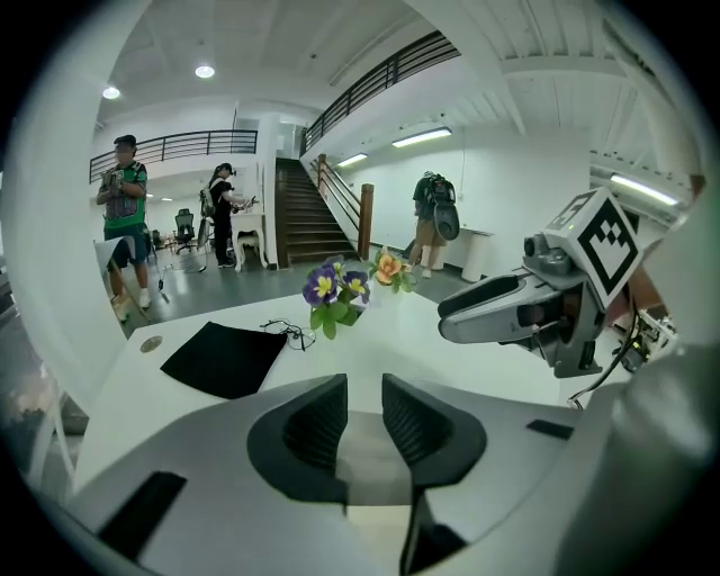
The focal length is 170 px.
* **the spot at [294, 195] / the spot at [244, 153] distance (metres):** 2.80
* **further back: the spot at [298, 398] or the spot at [405, 206]:** spot at [405, 206]
* **the spot at [244, 153] camera distance (metres):** 3.61
* **the spot at [494, 307] depth value (metres):** 0.11
* **spatial distance the spot at [405, 206] to the spot at [487, 399] (metres):** 3.82
* **distance the spot at [494, 307] to the spot at [298, 398] (metres):** 0.15
